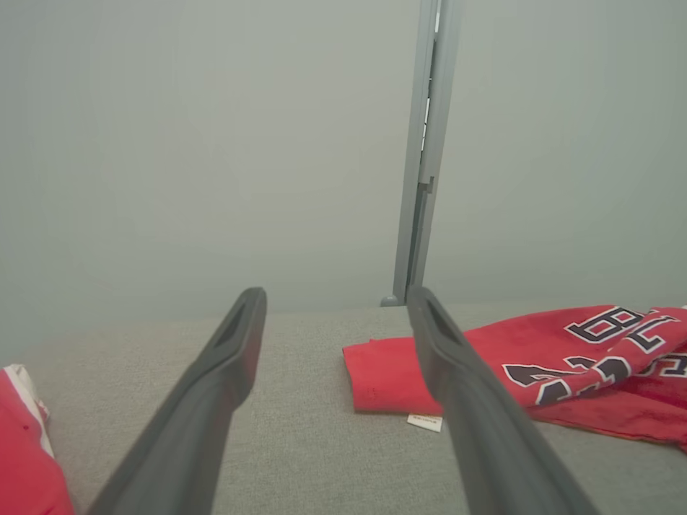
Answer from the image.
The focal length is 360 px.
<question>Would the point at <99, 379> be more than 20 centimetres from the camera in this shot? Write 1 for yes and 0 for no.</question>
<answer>1</answer>
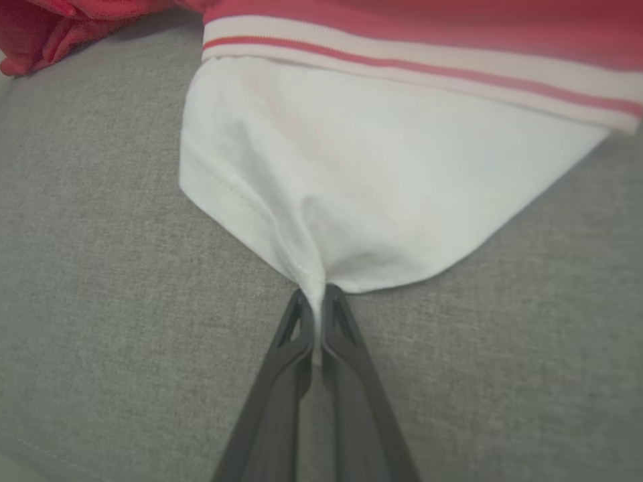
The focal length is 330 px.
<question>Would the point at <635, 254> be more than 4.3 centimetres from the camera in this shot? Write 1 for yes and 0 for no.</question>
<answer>1</answer>
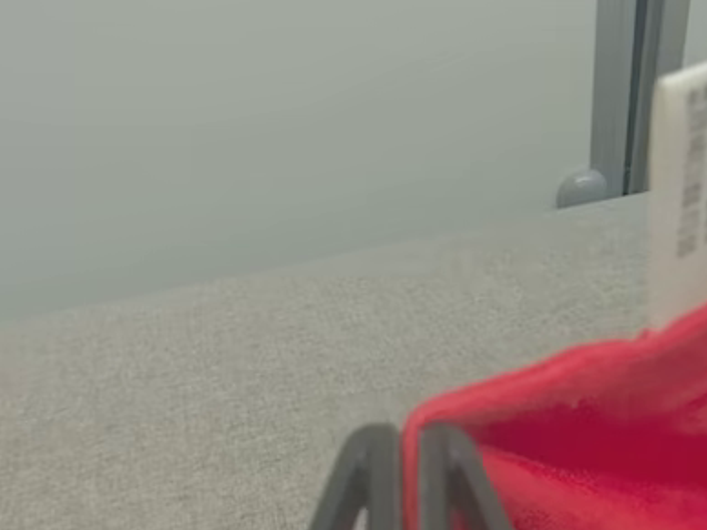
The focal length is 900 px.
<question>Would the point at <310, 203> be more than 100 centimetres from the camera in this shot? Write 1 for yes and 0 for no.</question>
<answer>0</answer>
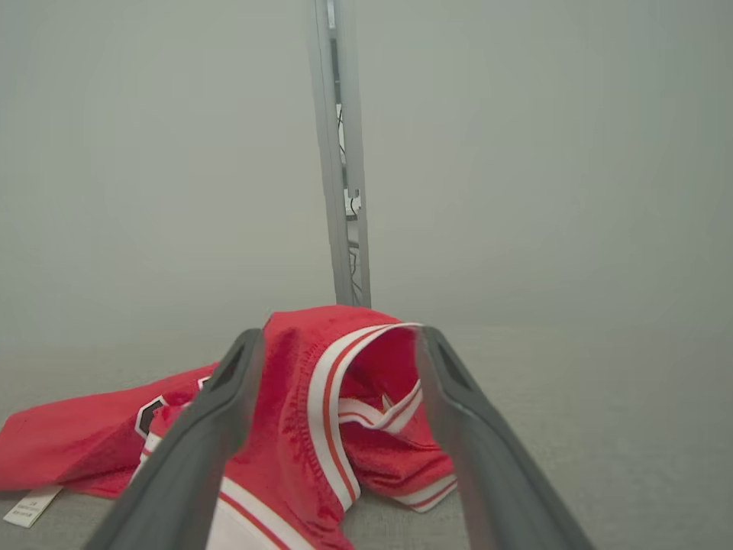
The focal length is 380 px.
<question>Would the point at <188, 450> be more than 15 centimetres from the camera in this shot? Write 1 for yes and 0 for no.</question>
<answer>0</answer>
